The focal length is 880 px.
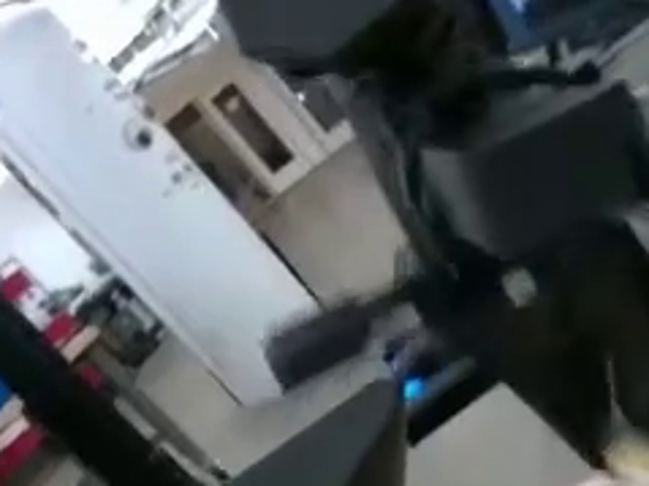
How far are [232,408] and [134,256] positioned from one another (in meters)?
0.955

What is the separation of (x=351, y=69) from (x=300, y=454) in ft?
0.606

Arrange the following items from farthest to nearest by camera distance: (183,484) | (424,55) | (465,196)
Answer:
(183,484), (424,55), (465,196)

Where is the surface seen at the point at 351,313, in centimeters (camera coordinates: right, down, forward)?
(1.0, 2.3, 28.5)

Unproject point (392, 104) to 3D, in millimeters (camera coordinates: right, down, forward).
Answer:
(22, -44, 281)

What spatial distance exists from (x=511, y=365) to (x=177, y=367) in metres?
5.641

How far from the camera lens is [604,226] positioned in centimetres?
26.8

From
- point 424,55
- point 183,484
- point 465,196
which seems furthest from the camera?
point 183,484

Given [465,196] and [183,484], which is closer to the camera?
[465,196]

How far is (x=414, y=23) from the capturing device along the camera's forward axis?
248 millimetres

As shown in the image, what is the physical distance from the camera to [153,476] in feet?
2.172

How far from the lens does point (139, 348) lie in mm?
5870

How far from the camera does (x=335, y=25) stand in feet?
0.739

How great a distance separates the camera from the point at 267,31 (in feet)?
0.751

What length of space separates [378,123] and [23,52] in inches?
169.07

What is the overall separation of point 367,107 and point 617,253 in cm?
9.9

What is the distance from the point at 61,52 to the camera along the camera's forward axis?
4.338 meters

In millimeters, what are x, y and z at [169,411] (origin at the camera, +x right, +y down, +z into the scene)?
(-862, 972, 5274)

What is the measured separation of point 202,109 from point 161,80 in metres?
0.286

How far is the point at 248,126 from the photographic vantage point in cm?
562.2

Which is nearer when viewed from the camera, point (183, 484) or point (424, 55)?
point (424, 55)

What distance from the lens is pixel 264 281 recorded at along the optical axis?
4525 mm
